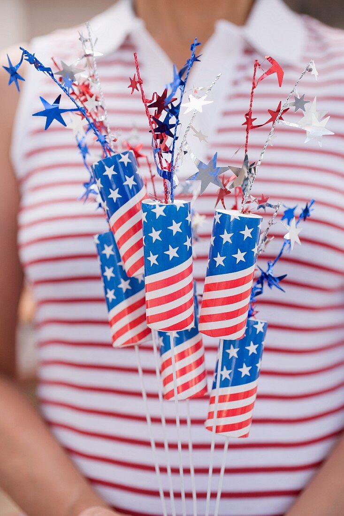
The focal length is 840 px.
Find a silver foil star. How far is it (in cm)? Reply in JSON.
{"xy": [209, 173], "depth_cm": 55.2}
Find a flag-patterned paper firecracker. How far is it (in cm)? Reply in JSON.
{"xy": [229, 274], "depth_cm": 58.1}
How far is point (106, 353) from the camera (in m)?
0.83
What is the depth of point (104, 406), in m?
0.82
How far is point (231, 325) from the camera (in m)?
0.59
